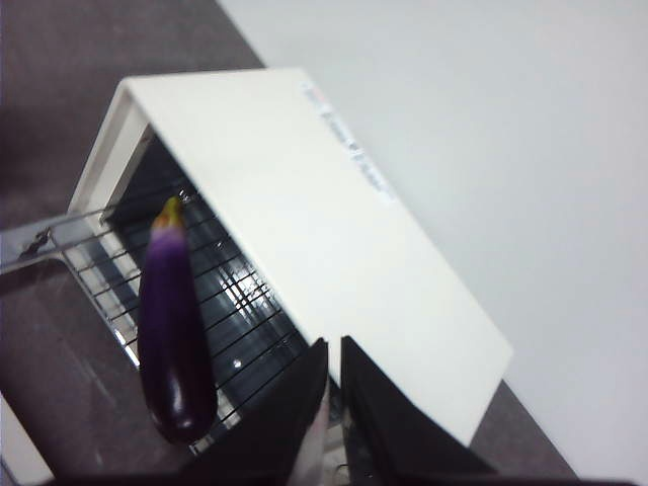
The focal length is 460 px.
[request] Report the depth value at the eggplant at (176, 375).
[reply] It's 333 millimetres away.
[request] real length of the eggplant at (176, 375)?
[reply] Maybe 165 millimetres.
